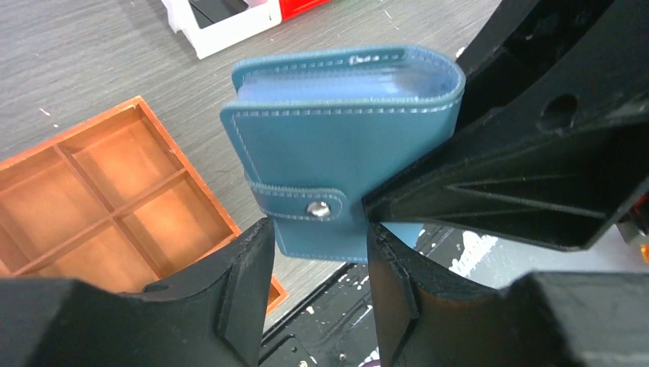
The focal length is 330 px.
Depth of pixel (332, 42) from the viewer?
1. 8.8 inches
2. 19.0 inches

2

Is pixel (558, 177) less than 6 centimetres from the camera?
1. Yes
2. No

2

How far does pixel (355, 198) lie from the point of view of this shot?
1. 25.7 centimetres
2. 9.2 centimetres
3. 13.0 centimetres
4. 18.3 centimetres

3

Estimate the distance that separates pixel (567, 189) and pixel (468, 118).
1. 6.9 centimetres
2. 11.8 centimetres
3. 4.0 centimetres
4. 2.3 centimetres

3

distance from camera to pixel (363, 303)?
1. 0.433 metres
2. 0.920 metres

1

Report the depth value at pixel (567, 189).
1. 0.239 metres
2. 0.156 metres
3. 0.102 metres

3

